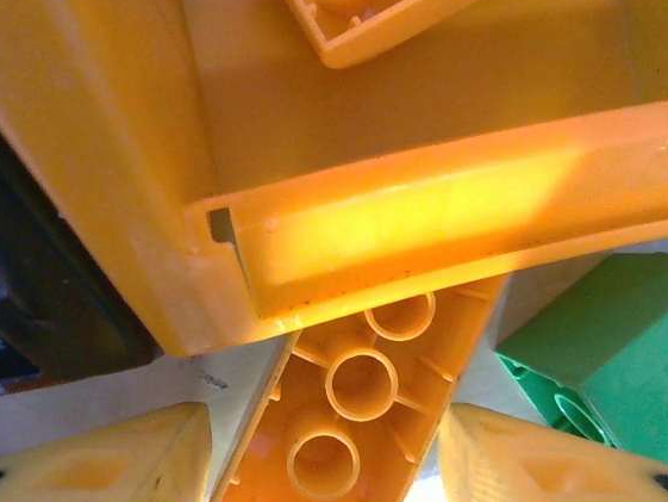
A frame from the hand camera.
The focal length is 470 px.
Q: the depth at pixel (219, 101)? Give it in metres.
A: 0.098 metres
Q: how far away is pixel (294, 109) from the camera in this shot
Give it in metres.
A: 0.100 metres
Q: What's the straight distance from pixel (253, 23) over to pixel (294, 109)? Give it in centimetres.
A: 2.0 centimetres
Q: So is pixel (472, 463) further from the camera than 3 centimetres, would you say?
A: yep
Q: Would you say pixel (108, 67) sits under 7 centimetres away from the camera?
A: yep
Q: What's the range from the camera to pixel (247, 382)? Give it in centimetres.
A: 10.4 centimetres
